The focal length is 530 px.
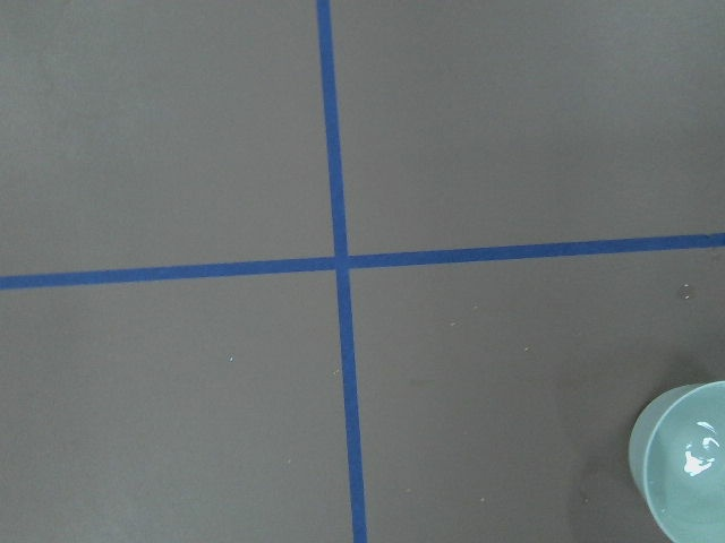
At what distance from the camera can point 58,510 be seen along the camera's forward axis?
0.385m

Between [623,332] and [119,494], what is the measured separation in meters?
0.387

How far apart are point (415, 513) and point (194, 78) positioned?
1.178ft

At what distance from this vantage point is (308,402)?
384mm

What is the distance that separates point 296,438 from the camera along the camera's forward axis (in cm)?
38.4

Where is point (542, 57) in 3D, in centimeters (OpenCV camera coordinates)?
(13.3, -16.1, 38.8)

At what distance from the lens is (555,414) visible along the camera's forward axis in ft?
1.248

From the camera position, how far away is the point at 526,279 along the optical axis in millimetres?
383

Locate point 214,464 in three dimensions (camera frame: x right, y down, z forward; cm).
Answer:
(-10.8, 13.9, 38.4)

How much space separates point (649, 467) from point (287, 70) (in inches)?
15.40

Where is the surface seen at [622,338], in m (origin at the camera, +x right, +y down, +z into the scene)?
(0.188, 0.047, 0.381)

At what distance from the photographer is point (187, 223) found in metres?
0.389

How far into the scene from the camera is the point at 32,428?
38.7 cm

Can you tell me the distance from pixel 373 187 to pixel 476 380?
160 millimetres

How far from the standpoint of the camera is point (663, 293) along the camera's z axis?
38.2 cm

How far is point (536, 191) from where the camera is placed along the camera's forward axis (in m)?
0.385

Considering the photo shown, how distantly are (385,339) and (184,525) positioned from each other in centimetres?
20.0

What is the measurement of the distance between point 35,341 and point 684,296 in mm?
478
